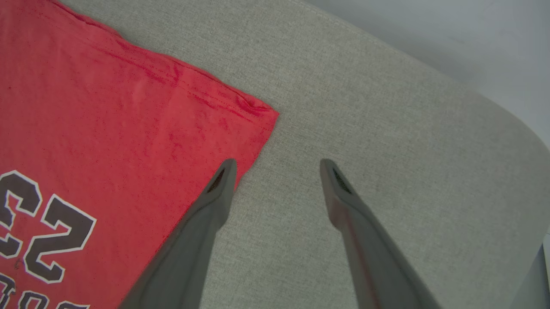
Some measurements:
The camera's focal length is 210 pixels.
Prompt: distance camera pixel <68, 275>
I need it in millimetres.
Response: Around 174mm.

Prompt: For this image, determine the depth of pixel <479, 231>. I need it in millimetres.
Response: Around 211mm.

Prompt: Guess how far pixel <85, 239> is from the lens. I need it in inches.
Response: Around 6.8in.

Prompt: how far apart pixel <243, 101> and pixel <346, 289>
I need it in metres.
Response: Around 0.200m.

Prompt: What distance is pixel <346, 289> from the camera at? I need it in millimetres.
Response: Around 196mm.

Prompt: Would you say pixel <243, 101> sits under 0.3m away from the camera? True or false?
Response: True.

